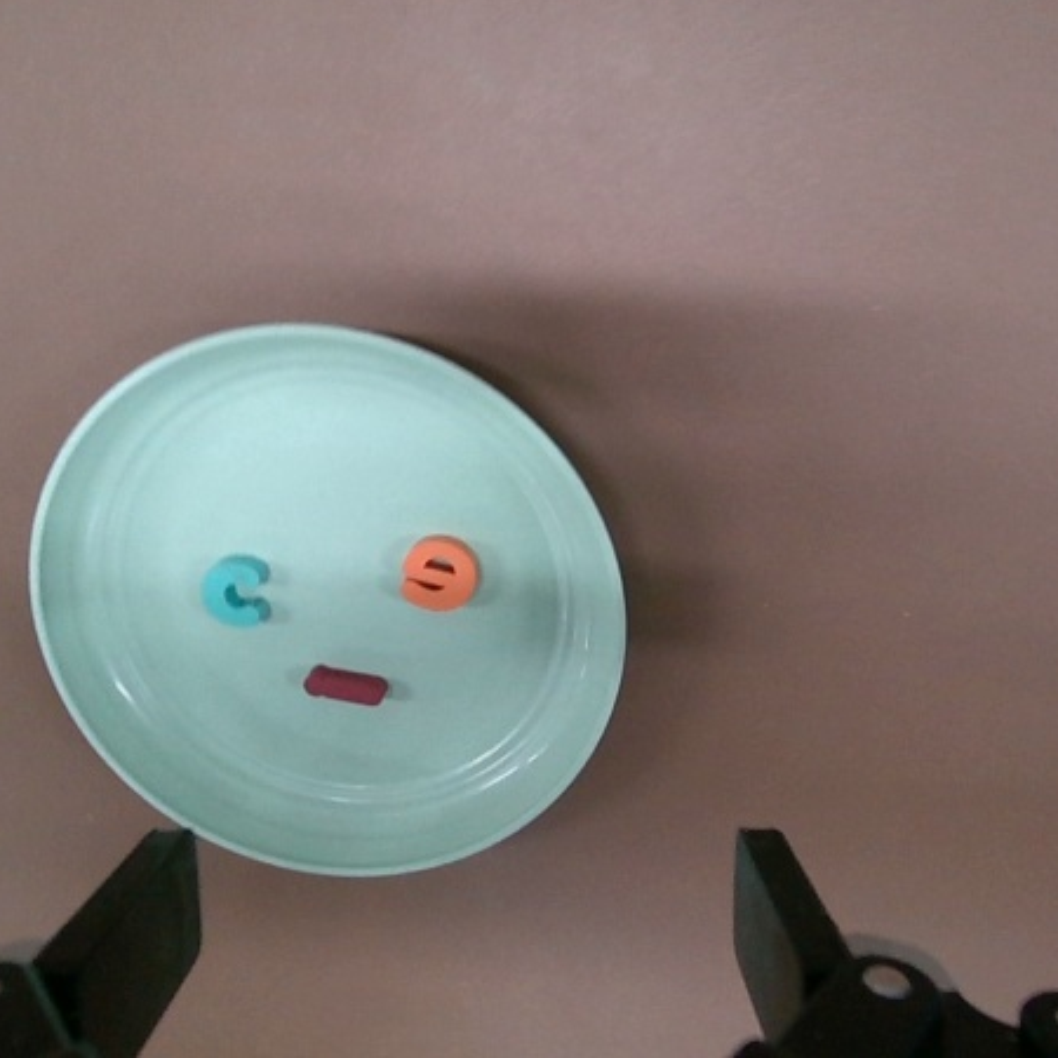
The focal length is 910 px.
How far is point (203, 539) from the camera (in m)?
0.314
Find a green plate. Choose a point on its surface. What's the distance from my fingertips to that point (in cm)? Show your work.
Where the fingertips would meet: at (469, 848), depth: about 16.4 cm
Green plate: at (332, 436), depth: about 29.9 cm
Forward = object depth - fingertip depth = 29.9 - 16.4 = 13.5 cm
Right of the fingertips: about -5.3 cm
Down from the fingertips: about -8.4 cm
Distance = sqrt(forward^2 + right^2 + down^2) = sqrt(13.5^2 + (-5.3)^2 + (-8.4)^2) = 16.8 cm
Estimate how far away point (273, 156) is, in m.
0.278
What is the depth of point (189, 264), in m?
0.289
